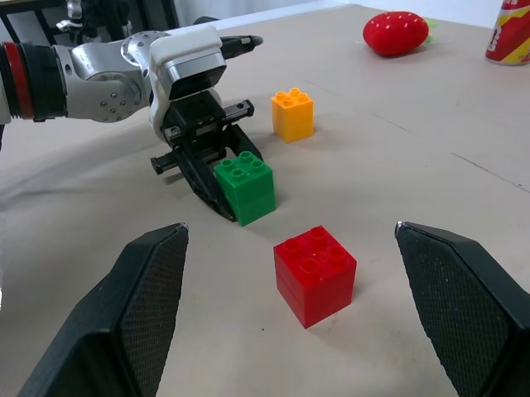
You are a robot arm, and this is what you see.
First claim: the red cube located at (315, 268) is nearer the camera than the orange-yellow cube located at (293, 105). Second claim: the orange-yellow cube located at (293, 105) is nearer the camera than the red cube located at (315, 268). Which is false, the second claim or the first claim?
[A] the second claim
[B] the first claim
[A]
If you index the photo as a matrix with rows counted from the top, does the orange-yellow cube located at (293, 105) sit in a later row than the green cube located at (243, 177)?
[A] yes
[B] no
[B]
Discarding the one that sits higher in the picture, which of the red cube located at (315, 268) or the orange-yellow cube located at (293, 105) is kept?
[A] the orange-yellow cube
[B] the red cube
[B]
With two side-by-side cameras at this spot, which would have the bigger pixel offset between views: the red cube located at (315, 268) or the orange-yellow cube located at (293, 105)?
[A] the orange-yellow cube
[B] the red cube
[B]
